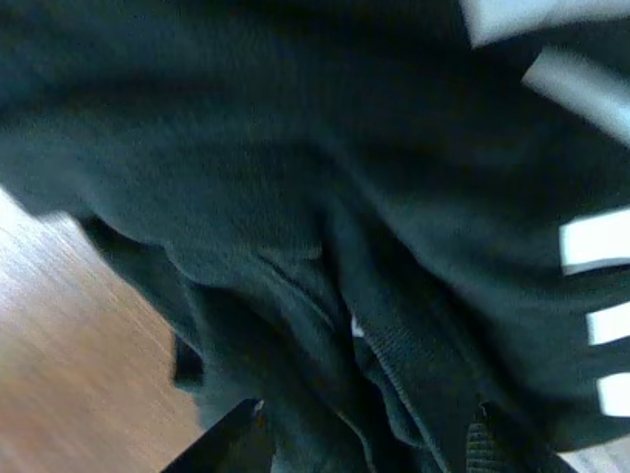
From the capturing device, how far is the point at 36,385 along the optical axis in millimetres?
278

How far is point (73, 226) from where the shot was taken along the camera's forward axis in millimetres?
250

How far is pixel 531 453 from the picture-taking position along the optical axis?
6.7cm

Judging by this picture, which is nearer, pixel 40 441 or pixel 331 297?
pixel 331 297

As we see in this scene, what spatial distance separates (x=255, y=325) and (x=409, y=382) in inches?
1.63

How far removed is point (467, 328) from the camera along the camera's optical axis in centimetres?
12.4

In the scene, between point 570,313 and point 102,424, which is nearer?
point 570,313

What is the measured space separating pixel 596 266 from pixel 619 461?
0.116 metres

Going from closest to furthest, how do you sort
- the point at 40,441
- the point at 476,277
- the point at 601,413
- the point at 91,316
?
the point at 476,277
the point at 601,413
the point at 91,316
the point at 40,441

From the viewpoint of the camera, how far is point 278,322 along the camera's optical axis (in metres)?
0.129

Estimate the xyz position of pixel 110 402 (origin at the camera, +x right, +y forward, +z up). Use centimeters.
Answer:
(-10.2, 26.2, -8.4)

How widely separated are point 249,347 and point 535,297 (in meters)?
0.071

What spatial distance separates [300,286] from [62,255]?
0.581 ft

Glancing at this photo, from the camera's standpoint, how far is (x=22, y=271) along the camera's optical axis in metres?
0.267

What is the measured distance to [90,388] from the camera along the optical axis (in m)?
0.265

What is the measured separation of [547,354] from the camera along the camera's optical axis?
0.407 feet

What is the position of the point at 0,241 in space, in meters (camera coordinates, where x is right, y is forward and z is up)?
(-0.157, 0.268, -0.003)

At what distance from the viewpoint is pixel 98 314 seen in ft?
0.835

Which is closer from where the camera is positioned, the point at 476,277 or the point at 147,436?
the point at 476,277

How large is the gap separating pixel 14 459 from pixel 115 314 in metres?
0.121

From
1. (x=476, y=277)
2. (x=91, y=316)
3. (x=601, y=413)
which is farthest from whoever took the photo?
(x=91, y=316)

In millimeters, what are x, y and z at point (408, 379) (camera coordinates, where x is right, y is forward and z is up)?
(23, 122, -35)
